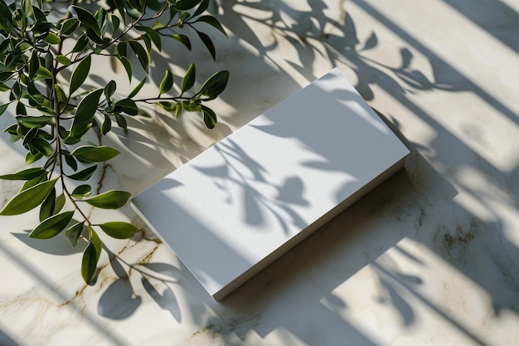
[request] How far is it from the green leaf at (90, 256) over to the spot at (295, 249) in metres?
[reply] around 0.094 meters
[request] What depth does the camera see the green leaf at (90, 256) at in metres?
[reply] around 0.445 meters
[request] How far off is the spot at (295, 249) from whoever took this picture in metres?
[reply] around 0.468 meters
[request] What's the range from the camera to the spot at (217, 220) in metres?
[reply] around 0.454 meters
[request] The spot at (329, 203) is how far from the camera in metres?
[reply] around 0.455 meters
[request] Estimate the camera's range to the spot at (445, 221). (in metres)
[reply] around 0.470 meters
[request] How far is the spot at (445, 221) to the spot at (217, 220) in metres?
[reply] around 0.107 meters
